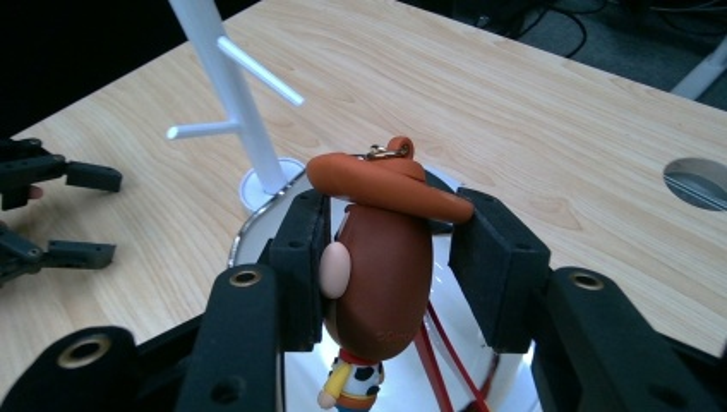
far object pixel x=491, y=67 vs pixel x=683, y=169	pixel x=491, y=67
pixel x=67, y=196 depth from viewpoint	34.3 centimeters
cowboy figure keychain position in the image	x=378, y=265
